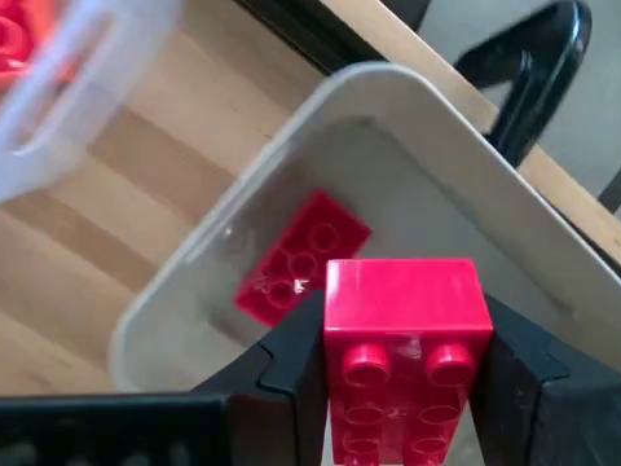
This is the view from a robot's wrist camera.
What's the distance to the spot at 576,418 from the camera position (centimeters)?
4.9 centimeters
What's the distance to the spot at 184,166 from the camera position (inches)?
8.3 inches
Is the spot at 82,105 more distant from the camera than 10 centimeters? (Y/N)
Y
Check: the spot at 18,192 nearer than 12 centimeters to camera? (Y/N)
N
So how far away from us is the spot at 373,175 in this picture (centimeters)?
21.6 centimeters
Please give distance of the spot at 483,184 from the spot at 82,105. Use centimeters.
17.6 centimeters
